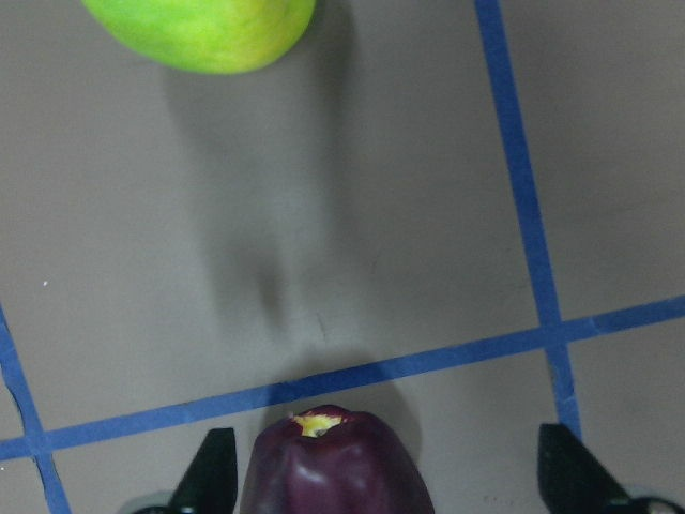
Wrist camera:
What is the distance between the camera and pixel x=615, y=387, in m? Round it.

It's about 0.20 m away.

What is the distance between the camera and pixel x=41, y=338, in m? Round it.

It's about 0.19 m away.

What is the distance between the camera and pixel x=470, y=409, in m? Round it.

It's about 0.20 m away.

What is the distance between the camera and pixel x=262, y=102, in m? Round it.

It's about 0.18 m away.

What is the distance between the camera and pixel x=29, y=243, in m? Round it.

It's about 0.19 m away.

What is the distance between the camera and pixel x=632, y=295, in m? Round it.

It's about 0.19 m away.

